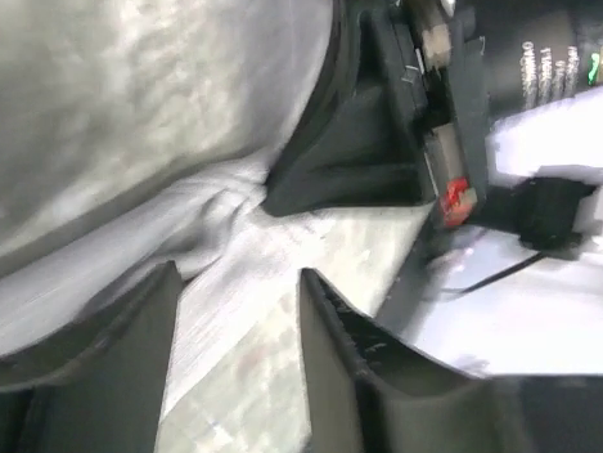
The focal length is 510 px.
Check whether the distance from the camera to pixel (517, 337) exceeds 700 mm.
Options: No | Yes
Yes
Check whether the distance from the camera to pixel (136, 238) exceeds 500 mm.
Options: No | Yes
No
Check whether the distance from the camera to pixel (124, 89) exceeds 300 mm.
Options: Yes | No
No
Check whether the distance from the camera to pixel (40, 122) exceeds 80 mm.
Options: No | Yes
Yes
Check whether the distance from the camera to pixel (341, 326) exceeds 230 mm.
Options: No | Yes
No
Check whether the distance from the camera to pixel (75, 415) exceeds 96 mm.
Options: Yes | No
No
